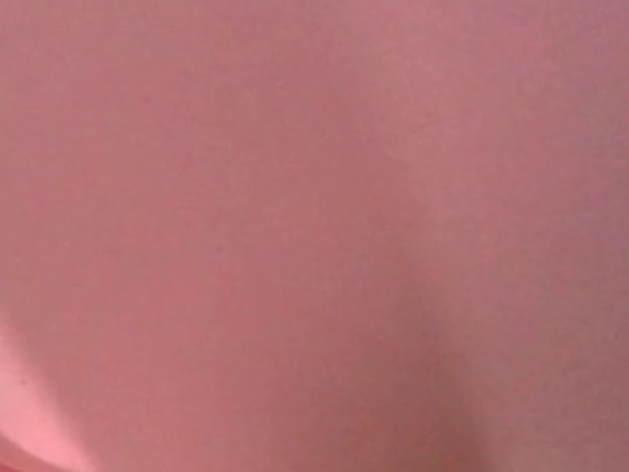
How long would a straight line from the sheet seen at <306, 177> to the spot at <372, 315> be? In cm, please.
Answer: 1.2 cm
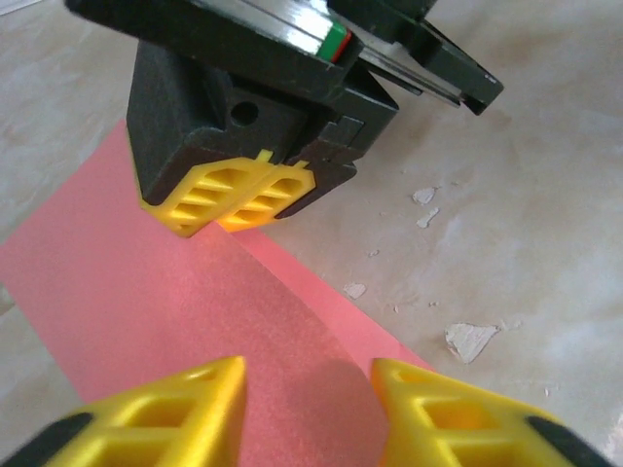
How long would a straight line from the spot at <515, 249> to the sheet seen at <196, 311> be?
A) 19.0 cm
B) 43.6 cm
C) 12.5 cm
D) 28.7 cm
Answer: C) 12.5 cm
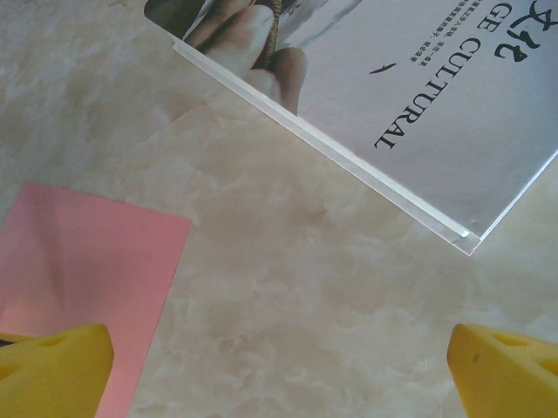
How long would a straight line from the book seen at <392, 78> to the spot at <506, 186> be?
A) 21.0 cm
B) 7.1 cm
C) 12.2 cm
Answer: B) 7.1 cm
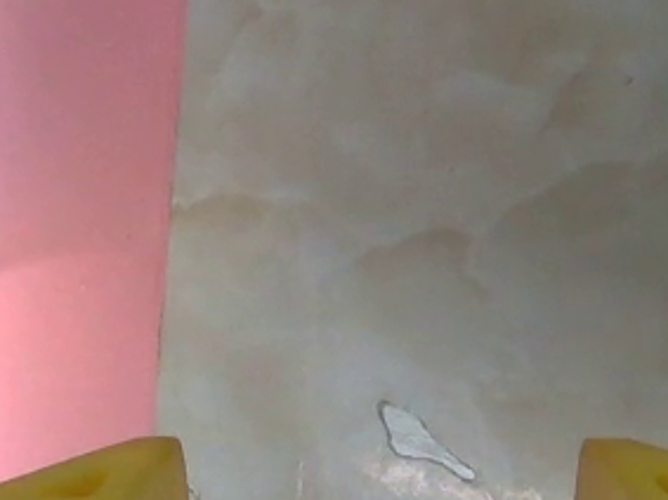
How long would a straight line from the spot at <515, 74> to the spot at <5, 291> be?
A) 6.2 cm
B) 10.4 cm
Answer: B) 10.4 cm
